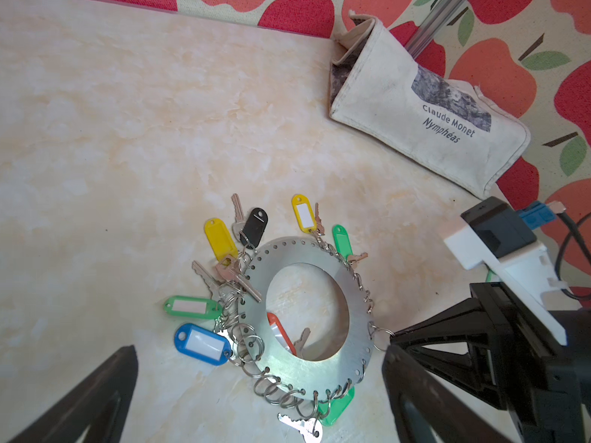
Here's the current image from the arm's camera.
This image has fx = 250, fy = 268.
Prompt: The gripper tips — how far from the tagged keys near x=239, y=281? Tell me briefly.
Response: 148 mm away.

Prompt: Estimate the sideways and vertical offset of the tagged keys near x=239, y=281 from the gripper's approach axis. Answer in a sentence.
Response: You'd move 16 mm to the left and 74 mm down.

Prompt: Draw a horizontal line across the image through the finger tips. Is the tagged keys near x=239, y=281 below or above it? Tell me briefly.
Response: The tagged keys near x=239, y=281 appears above the finger tips in the image.

